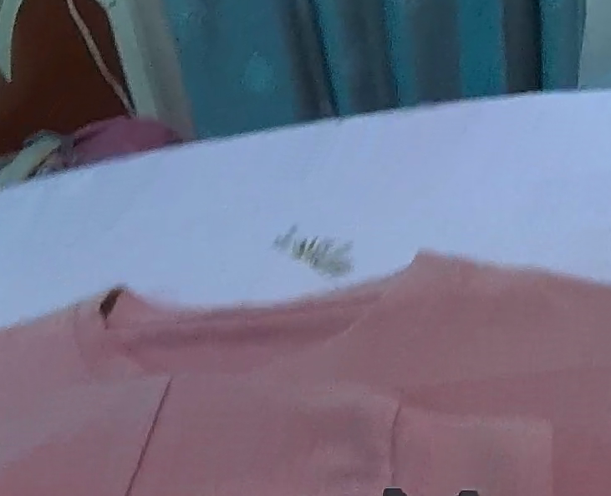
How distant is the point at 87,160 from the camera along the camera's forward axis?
4.388 ft

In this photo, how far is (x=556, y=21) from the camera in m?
1.048

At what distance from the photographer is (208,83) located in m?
1.309

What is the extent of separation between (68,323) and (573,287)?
0.257m

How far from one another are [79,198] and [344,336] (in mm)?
316

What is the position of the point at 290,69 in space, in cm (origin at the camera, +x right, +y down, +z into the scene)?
(-4.1, -36.6, 124.4)

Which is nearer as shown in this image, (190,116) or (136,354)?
(136,354)

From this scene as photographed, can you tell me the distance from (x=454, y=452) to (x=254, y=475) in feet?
0.223

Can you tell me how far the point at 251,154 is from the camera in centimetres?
46.7

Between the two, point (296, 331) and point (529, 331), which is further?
point (296, 331)

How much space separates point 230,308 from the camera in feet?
0.962

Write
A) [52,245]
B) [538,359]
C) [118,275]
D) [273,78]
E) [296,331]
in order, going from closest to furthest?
[538,359] < [296,331] < [118,275] < [52,245] < [273,78]

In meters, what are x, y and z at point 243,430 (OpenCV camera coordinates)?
(-0.024, 0.065, 0.220)

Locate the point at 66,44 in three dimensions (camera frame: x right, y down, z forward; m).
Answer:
(-0.579, -0.492, 1.351)

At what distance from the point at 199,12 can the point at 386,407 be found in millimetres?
1187

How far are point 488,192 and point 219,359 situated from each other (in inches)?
6.93

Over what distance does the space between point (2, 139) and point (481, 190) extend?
1.504 metres

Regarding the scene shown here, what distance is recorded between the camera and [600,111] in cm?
39.2

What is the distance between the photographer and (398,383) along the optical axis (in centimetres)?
22.3

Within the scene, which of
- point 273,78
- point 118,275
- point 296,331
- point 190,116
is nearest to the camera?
point 296,331

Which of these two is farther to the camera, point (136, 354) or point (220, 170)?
point (220, 170)

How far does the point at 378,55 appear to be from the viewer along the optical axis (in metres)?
1.233

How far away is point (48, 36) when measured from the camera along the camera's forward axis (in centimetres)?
134.8
